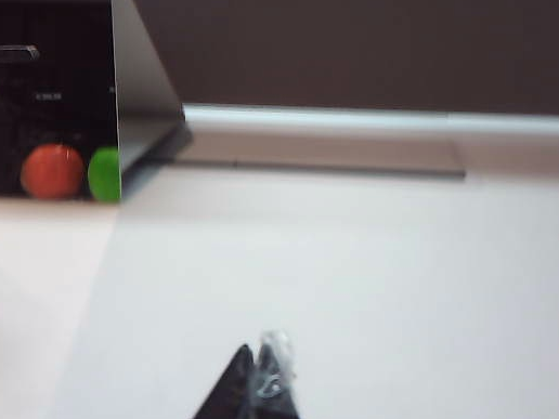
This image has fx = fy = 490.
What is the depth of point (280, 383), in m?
0.090
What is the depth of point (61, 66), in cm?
45.0
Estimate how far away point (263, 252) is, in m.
0.408
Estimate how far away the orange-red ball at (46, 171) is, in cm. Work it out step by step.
Actual size ≈ 5.8 cm
Edges: (22, 171), (83, 171)
Size in the image = 83 - 22 = 61 px
Depth = focal length × actual size / size in the image = 490 × 5.8 / 61 = 46.6 cm
